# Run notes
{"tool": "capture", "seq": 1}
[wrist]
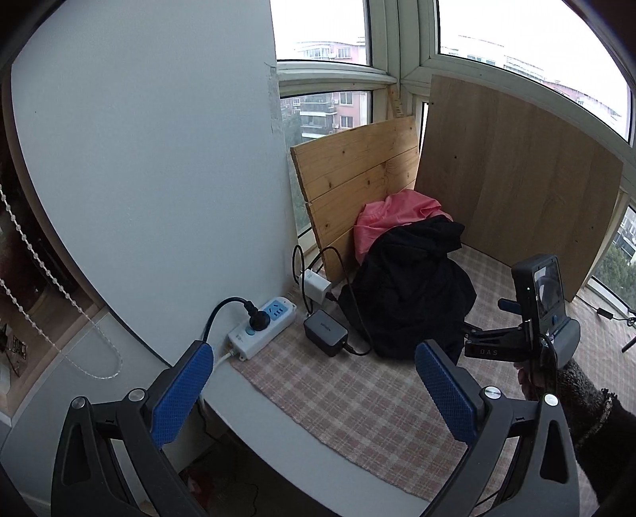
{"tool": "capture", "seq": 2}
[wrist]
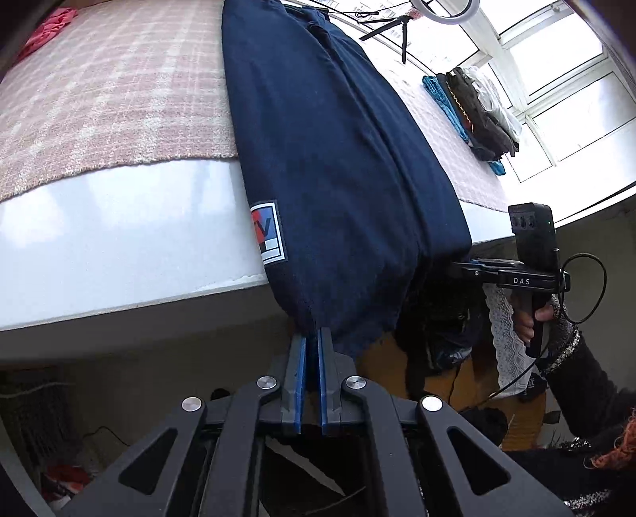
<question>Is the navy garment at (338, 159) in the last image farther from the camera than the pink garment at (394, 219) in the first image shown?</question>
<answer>no</answer>
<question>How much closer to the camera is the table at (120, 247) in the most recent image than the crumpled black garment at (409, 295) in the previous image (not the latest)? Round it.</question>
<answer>0.28 m</answer>
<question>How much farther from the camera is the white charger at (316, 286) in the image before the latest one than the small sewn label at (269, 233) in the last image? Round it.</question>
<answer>0.28 m</answer>
